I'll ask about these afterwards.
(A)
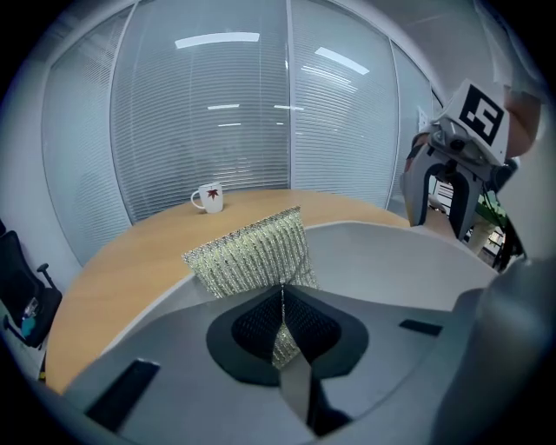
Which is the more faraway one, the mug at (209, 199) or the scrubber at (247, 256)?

the mug

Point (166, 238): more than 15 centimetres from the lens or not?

yes

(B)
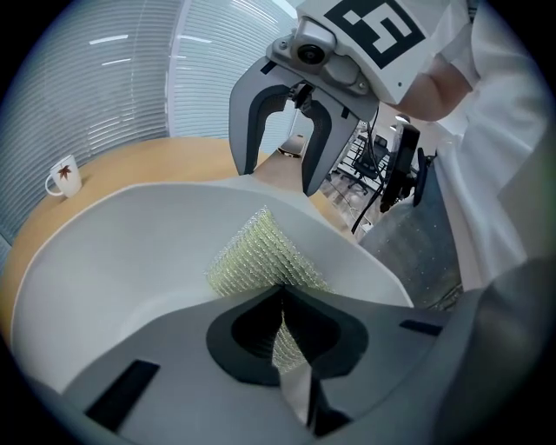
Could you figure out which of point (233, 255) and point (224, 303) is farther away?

point (233, 255)

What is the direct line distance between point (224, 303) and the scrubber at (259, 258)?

~5.1 centimetres

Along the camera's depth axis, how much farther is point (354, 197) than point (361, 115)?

~192.7 centimetres

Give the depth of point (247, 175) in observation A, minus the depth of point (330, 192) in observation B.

-117.6 centimetres

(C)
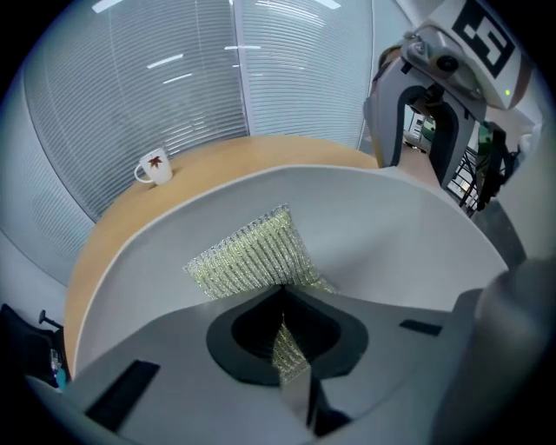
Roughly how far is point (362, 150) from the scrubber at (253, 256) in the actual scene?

~171.1 centimetres

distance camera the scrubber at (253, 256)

~11.0 centimetres

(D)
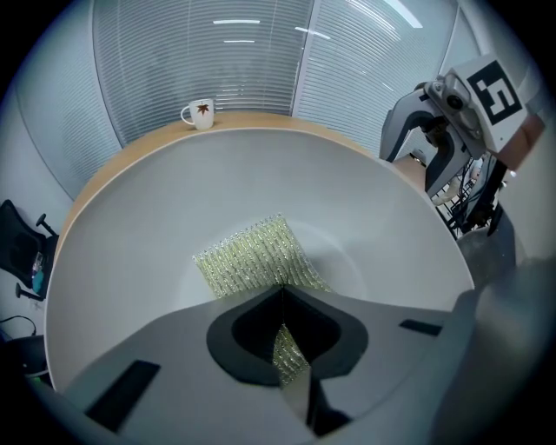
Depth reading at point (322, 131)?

~45.4 centimetres

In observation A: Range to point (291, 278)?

~11.6 centimetres

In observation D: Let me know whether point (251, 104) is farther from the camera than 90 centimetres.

no

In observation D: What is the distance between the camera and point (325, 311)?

~6.2 centimetres

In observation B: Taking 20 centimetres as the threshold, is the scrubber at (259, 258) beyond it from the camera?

no

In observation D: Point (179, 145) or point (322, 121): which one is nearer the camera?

point (179, 145)

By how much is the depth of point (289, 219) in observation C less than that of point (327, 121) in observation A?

59.2 centimetres

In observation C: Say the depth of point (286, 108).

~64.2 centimetres

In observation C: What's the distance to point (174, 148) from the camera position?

~50.3 centimetres

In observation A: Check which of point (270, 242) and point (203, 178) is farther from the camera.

point (203, 178)

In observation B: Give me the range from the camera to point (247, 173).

~12.6 centimetres

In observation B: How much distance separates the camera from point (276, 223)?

~11.7 centimetres

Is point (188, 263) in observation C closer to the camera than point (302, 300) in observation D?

no

